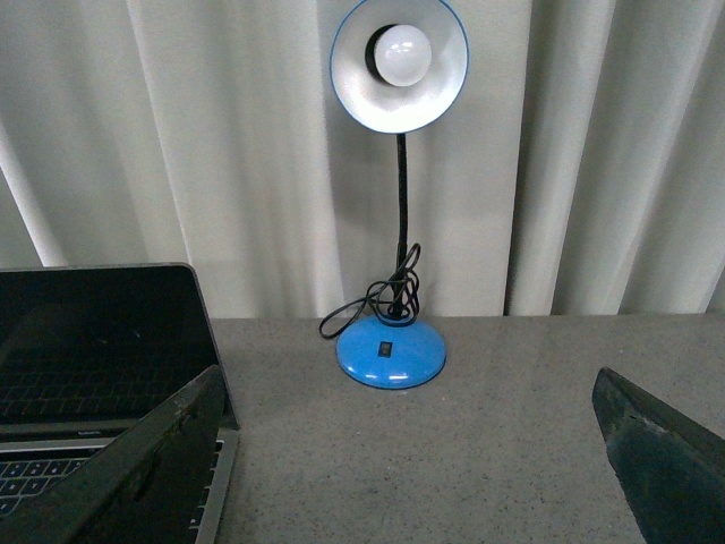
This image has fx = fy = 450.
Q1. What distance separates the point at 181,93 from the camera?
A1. 49.0 cm

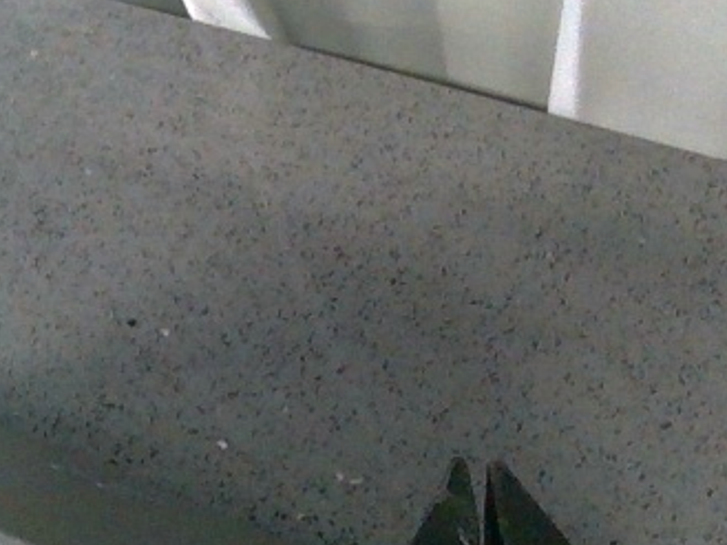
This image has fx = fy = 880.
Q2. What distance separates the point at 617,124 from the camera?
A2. 38.1 cm

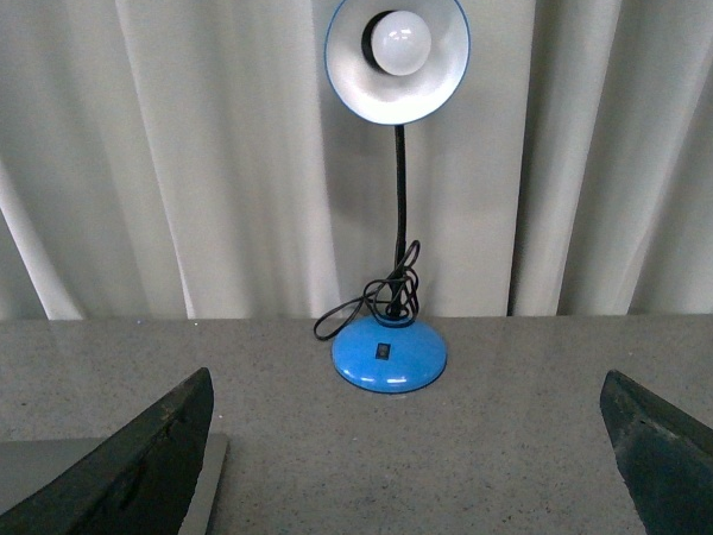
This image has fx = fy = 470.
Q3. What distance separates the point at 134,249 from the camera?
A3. 65.3 cm

